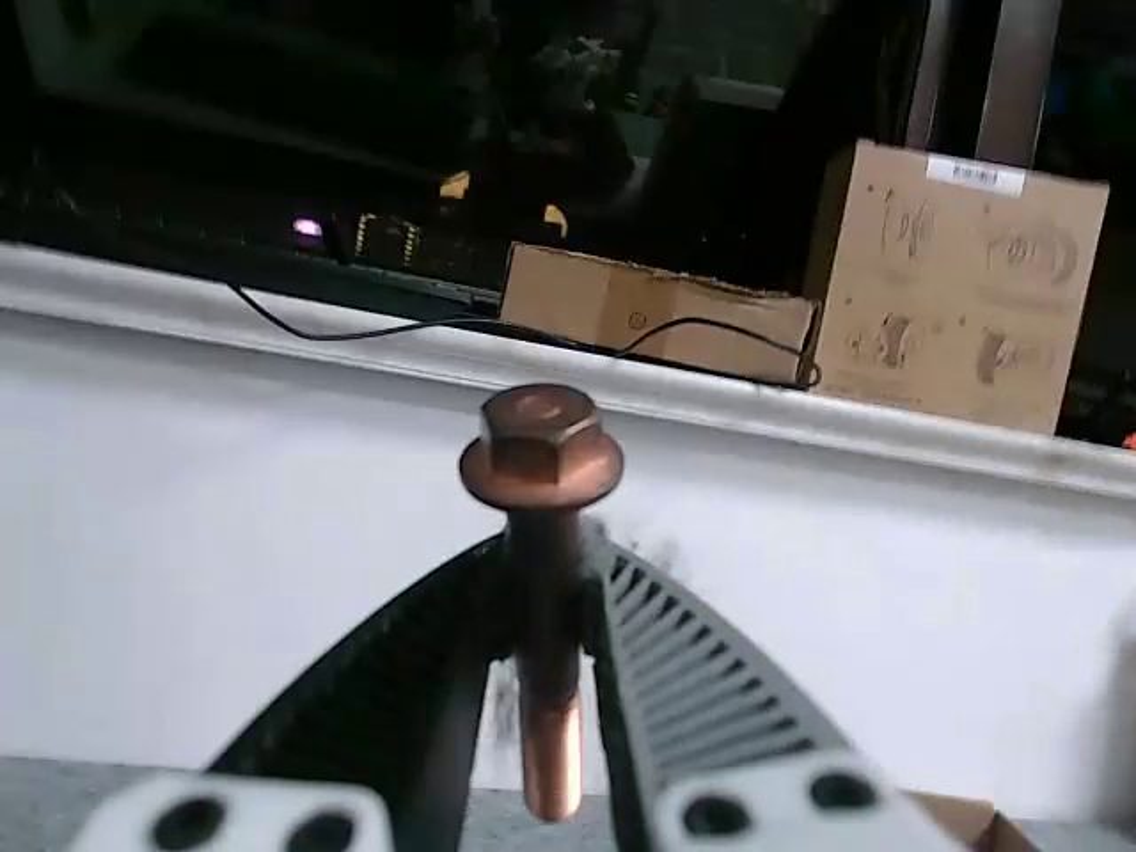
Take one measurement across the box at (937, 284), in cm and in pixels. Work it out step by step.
Actual span ≈ 18.9 cm
Opposite edges: (810, 261), (1079, 310)
Span in pixels = √((1079 − 810)² + (310 − 261)²) = 273 px
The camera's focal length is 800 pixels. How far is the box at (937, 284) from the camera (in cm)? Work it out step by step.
Distance = focal length × actual span ÷ span in pixels = 800 × 18.9 ÷ 273 = 55.4 cm
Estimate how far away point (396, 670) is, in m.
0.098
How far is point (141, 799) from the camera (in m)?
0.072
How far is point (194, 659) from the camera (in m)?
0.448
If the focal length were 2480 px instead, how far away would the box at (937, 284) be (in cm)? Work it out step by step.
Distance = focal length × actual span ÷ span in pixels = 2480 × 18.9 ÷ 273 = 171.7 cm
